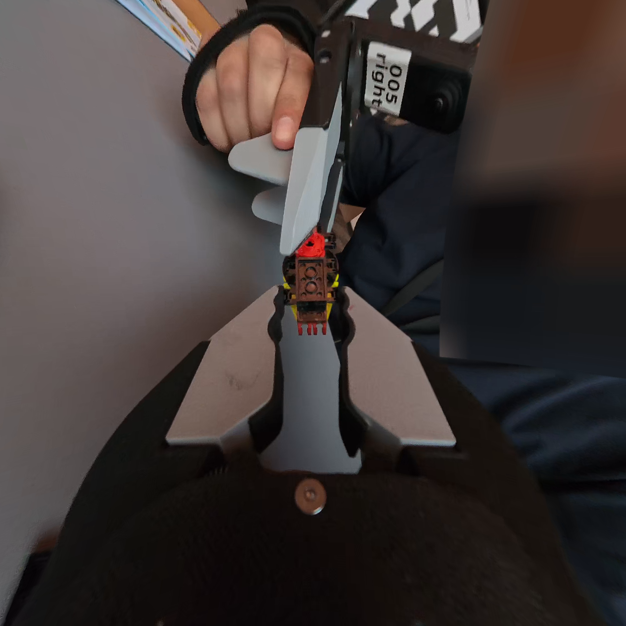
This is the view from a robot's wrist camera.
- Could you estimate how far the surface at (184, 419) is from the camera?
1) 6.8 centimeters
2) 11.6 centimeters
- 1) 6.8 centimeters
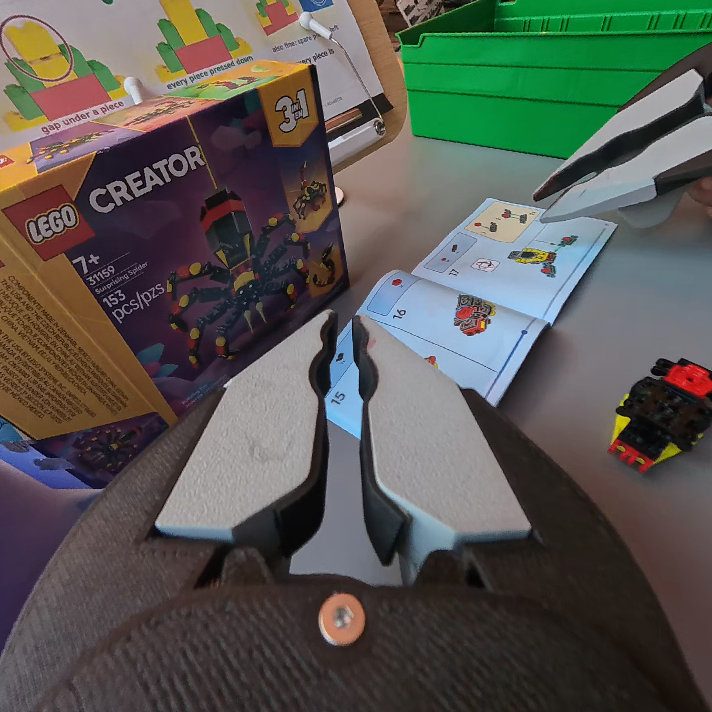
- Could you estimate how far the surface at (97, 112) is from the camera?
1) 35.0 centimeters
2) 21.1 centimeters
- 2) 21.1 centimeters
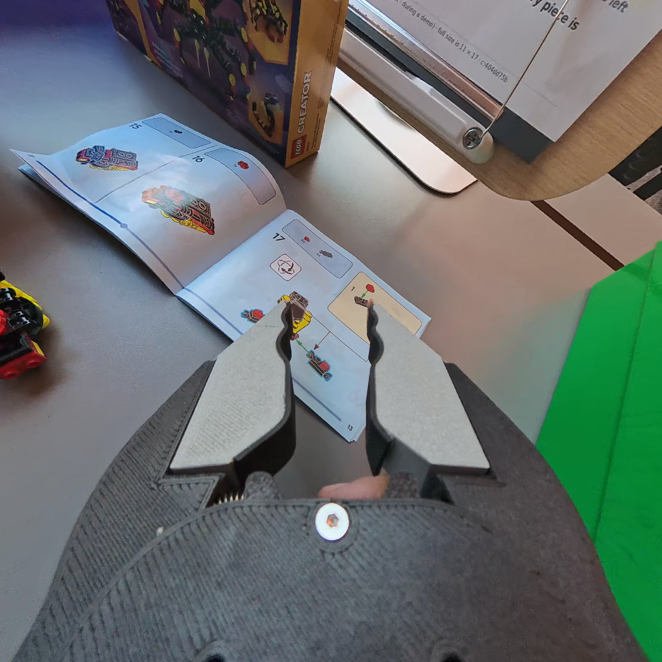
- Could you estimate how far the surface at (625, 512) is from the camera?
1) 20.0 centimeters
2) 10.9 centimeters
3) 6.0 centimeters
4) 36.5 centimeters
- 2) 10.9 centimeters
